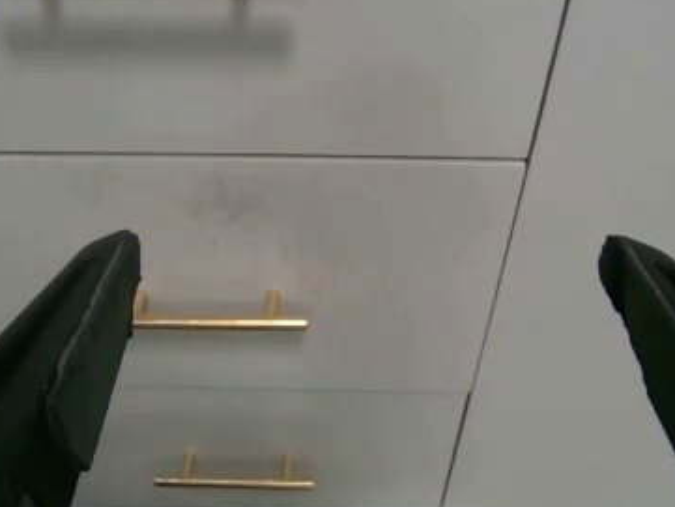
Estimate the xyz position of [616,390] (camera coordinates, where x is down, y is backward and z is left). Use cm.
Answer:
(12.6, -56.9, -25.6)

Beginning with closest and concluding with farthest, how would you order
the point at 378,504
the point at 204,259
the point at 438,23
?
the point at 438,23 → the point at 204,259 → the point at 378,504

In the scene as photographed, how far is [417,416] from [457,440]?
66 mm

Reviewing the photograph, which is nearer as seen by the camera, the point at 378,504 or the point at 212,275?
the point at 212,275

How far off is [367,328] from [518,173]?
175mm

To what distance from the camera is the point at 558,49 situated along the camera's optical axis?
0.346 m

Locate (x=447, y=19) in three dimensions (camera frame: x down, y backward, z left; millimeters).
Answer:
(-124, -329, -58)

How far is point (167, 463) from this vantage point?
65.0cm

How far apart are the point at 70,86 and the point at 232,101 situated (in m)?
0.091

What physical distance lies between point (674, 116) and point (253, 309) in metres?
0.315

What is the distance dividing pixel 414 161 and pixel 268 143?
92mm

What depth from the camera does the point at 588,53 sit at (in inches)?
13.66

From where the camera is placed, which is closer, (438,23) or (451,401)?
(438,23)

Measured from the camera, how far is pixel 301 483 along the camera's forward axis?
2.008 ft

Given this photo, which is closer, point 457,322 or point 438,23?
point 438,23

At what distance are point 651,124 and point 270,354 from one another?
1.073ft

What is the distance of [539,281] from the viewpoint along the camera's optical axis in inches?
18.65

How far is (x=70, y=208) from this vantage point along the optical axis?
40.6 cm

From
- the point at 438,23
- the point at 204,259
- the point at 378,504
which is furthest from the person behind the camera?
the point at 378,504

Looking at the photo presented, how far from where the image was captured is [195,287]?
46.1 centimetres

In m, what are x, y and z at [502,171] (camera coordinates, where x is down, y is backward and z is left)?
(-0.053, -0.399, -0.105)

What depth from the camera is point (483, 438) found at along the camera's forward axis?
61.1 cm

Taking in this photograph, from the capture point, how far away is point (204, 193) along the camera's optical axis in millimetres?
402
